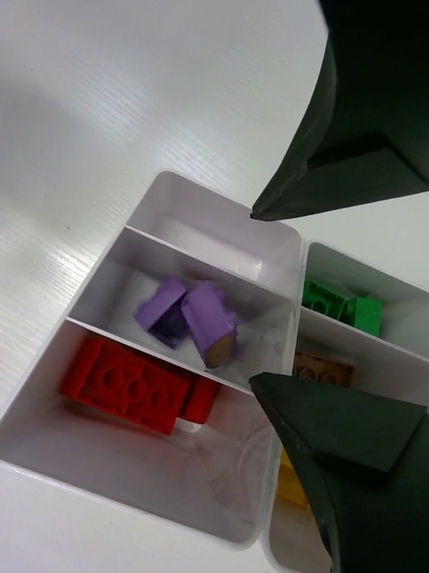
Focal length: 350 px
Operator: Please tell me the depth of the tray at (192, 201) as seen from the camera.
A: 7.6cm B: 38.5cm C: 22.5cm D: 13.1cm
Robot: C: 22.5cm
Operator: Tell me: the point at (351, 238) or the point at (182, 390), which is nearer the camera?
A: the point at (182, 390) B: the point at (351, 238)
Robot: A: the point at (182, 390)
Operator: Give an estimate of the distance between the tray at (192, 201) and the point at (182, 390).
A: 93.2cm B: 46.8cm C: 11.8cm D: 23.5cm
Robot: C: 11.8cm
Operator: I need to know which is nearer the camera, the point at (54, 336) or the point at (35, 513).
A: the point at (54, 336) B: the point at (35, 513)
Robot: A: the point at (54, 336)
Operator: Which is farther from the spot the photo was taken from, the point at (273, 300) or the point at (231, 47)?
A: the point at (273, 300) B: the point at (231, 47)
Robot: B: the point at (231, 47)
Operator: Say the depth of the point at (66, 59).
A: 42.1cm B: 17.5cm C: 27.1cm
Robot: C: 27.1cm
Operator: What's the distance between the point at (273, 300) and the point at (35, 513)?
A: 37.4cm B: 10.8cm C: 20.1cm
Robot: C: 20.1cm
